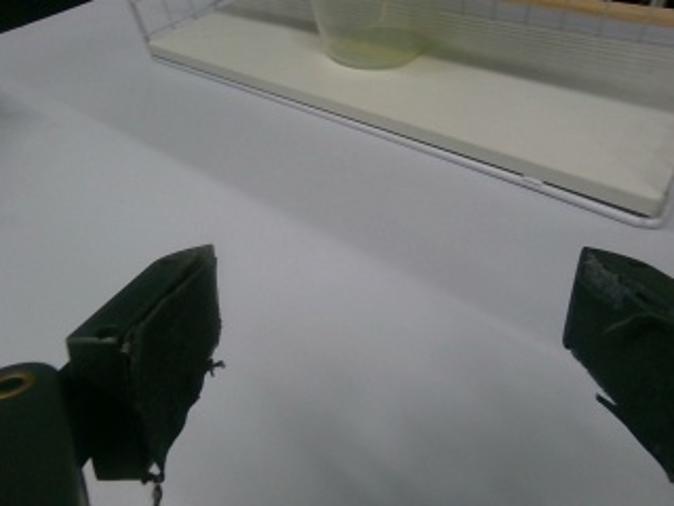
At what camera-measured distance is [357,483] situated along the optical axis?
0.144 m

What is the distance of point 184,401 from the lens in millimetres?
78

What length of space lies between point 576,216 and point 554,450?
0.380 feet

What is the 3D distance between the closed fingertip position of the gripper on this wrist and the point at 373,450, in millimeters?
70

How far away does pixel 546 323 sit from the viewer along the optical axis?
17.6 cm

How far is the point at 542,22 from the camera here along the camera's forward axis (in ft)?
1.092

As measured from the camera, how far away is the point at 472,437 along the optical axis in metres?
0.150

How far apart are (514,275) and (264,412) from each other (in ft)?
0.382

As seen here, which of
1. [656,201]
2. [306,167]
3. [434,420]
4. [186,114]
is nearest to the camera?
[434,420]

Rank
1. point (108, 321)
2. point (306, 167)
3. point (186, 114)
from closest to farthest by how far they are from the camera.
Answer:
point (108, 321)
point (306, 167)
point (186, 114)

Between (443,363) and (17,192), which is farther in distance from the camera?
(17,192)

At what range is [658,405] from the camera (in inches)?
2.78

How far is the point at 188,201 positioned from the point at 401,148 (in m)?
0.125

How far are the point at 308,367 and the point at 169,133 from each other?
208 millimetres

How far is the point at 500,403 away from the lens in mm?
157

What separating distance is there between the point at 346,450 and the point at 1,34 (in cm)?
56.5

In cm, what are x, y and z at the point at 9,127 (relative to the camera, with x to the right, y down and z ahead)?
(-24.0, -9.2, 33.8)

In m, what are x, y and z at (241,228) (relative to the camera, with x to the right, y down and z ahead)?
(-0.048, -0.012, 0.234)

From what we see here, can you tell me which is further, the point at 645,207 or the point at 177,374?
the point at 645,207

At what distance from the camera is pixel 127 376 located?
0.064 metres

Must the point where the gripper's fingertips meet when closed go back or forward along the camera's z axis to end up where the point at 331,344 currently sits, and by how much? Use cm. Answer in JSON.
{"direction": "forward", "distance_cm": 6.9}

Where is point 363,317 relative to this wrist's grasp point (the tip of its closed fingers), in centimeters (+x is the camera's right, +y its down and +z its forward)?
(0.0, 2.0, 7.6)

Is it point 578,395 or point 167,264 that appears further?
point 578,395

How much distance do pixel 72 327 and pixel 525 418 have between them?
0.187 m

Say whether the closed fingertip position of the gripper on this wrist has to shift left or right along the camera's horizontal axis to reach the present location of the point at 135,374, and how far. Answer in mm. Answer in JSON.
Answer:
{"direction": "left", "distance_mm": 39}

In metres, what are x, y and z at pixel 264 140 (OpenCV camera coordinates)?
(-0.046, -0.071, 0.289)

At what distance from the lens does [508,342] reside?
172mm
